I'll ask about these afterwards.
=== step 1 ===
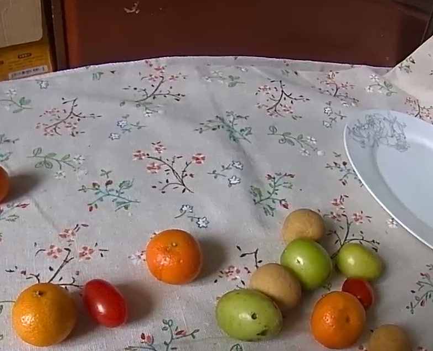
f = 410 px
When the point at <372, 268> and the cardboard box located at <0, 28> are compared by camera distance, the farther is the cardboard box located at <0, 28>.
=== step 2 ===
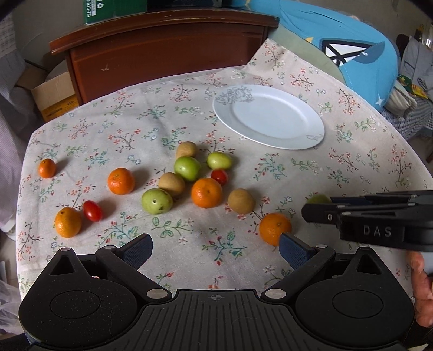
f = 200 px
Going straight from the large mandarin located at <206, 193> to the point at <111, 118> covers 24 cm.
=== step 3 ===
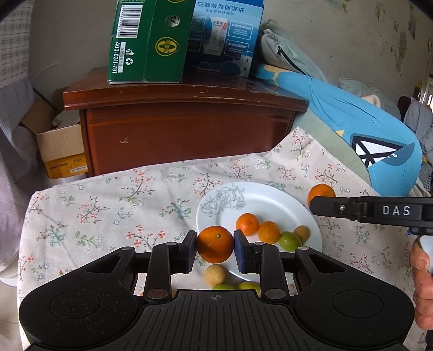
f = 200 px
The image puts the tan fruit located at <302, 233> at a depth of 28 cm.
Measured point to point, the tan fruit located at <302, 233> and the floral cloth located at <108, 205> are 31 cm apart.
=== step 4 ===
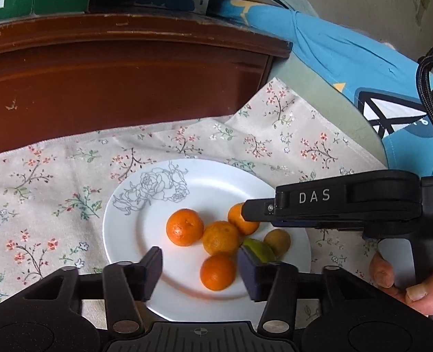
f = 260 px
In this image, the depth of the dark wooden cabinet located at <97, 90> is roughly 27 cm.
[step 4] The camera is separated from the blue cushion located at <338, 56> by 31 cm.
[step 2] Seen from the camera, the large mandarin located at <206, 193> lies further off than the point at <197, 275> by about 3 cm.
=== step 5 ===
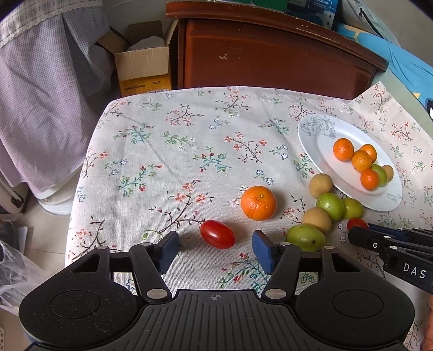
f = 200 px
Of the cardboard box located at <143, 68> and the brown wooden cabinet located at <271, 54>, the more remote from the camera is the cardboard box.
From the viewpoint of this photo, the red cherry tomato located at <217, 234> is 16 cm away.
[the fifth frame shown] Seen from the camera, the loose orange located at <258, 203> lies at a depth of 17 cm.
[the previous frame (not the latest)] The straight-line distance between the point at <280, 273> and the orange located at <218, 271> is 11 cm.
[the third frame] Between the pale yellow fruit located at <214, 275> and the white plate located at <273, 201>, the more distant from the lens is the white plate.
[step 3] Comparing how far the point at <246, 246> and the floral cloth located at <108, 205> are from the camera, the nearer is the point at <246, 246>.
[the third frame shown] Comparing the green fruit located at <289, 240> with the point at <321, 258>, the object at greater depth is the green fruit located at <289, 240>.
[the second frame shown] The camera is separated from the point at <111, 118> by 31 cm.
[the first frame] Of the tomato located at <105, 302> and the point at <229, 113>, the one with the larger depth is the point at <229, 113>.
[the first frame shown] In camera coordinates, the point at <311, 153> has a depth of 36 cm.
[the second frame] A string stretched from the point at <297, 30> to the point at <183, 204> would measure 44 cm.
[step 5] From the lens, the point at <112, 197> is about 18 cm away.
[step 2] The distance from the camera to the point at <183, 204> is 22 cm.
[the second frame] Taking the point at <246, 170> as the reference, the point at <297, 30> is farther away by 6 cm.
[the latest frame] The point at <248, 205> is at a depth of 18 cm.
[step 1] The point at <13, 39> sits 46 cm from the camera.
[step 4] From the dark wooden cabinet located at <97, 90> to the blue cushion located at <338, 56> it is 33 cm.
